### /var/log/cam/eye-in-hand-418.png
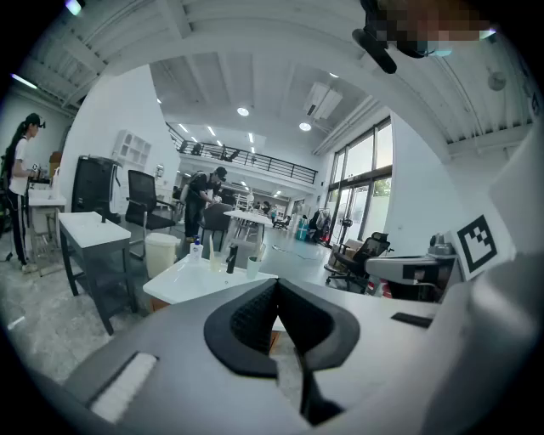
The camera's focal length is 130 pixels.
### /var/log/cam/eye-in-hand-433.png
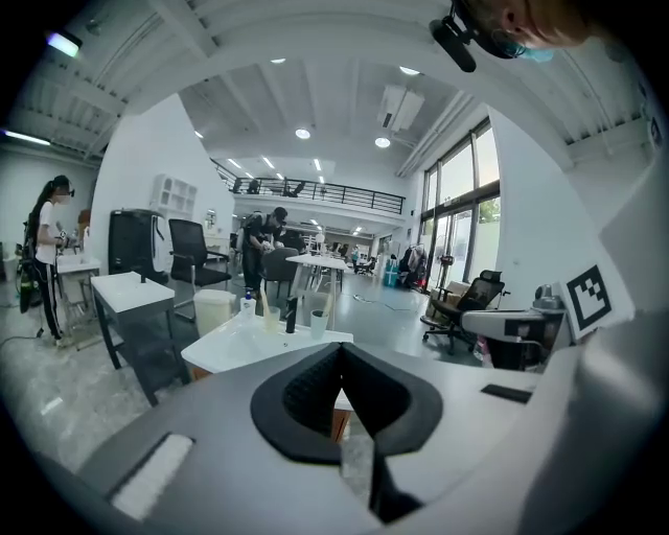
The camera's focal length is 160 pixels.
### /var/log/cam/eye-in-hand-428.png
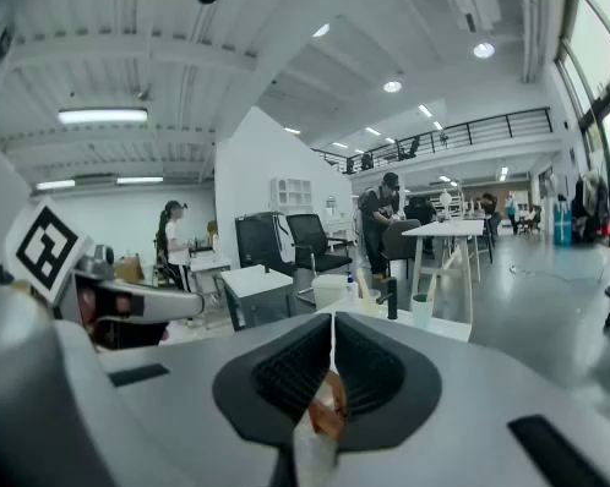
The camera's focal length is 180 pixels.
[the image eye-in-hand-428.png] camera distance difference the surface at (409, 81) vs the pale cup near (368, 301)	10.4 feet
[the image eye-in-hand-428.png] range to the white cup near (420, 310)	1.9 feet
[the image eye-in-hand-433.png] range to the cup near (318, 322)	2.2 feet
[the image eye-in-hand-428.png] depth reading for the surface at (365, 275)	8.3 feet
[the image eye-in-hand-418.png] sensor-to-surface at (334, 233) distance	14.5 feet
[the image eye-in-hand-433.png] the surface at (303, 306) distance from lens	7.3 feet
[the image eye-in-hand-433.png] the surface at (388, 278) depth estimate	15.6 feet
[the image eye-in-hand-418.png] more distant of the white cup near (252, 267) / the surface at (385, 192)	the surface at (385, 192)
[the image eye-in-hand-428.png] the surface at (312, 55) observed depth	12.1 feet
